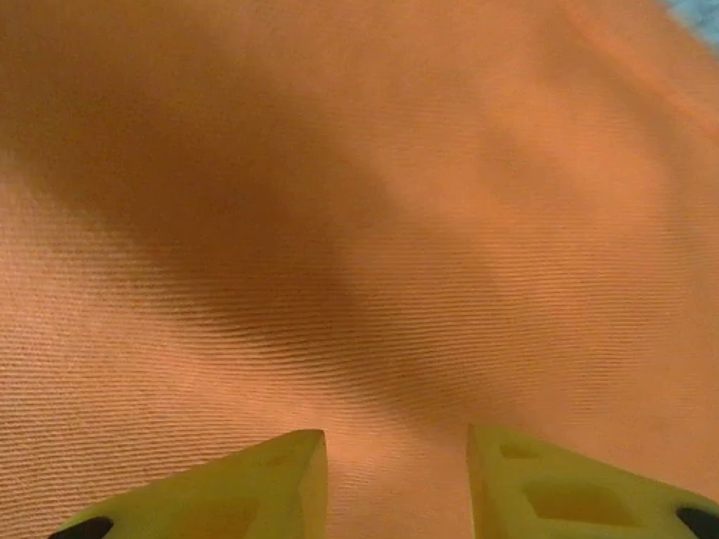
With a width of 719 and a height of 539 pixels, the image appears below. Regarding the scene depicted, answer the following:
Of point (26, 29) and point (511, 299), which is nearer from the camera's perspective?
point (26, 29)

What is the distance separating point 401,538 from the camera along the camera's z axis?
6.17 inches

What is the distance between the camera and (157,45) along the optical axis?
0.112 metres

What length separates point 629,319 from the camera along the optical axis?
167mm

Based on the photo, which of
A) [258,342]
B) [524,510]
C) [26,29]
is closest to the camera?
[524,510]

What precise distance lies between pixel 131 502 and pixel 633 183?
148mm

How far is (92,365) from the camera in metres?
0.122

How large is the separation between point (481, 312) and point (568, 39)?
0.076 meters

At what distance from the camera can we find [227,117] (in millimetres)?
118

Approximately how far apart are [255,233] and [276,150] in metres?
0.019

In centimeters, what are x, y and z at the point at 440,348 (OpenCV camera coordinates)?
(2.1, 2.1, 14.7)

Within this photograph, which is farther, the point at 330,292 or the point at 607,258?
the point at 607,258

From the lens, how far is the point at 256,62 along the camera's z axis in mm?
120

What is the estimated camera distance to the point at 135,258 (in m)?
0.120

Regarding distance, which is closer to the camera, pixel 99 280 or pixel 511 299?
pixel 99 280

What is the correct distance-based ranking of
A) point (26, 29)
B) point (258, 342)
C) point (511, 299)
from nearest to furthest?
point (26, 29)
point (258, 342)
point (511, 299)

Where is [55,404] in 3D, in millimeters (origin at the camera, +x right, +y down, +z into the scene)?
(-65, 29, 122)

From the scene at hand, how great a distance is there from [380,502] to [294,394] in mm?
42

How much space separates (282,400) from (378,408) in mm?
26

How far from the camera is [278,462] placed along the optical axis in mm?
81

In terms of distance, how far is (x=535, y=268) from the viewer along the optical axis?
15.3cm

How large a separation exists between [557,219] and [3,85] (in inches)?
5.18

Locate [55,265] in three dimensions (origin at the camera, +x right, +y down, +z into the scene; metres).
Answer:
(-0.062, -0.001, 0.116)
